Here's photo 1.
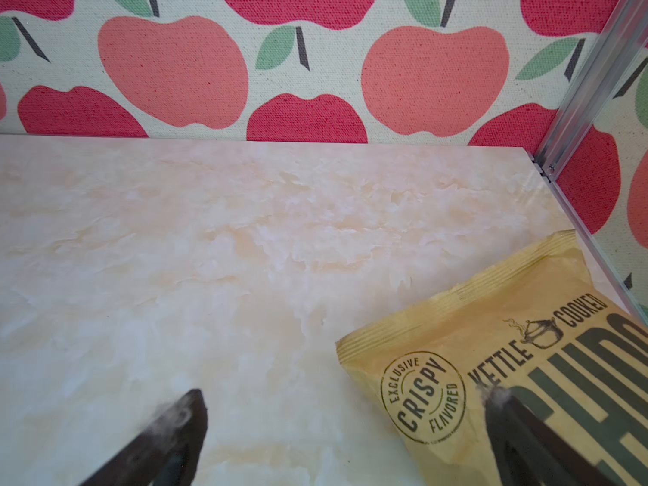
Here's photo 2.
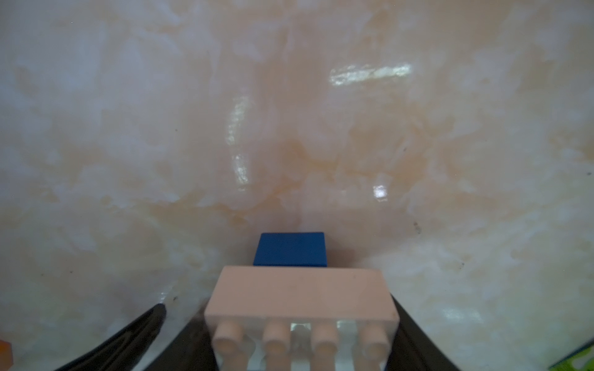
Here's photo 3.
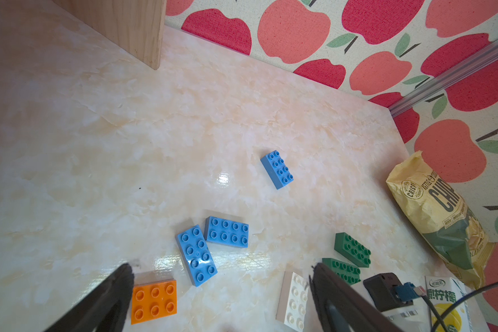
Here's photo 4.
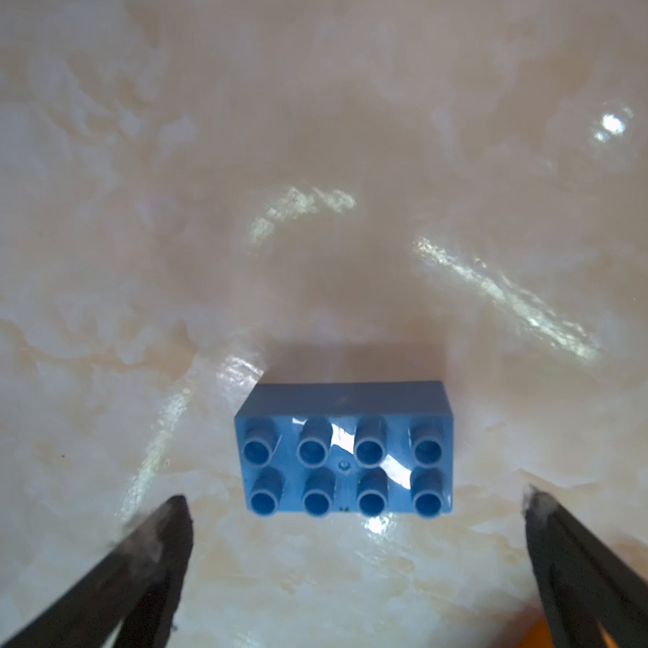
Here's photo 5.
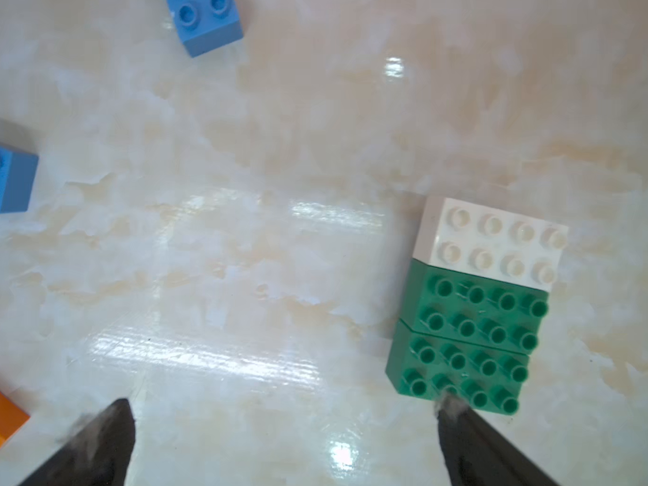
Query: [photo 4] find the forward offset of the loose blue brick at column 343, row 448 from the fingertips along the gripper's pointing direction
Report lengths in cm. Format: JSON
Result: {"answer_cm": 1.4}
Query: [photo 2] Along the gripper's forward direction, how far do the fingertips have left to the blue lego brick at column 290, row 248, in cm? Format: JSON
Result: {"answer_cm": 1.0}
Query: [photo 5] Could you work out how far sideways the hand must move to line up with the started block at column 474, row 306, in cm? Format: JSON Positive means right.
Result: {"right_cm": 9.8}
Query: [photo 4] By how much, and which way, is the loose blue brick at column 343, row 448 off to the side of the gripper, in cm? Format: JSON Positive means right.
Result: {"right_cm": -0.2}
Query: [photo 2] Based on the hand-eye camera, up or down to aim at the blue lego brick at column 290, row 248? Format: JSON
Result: {"answer": "up"}
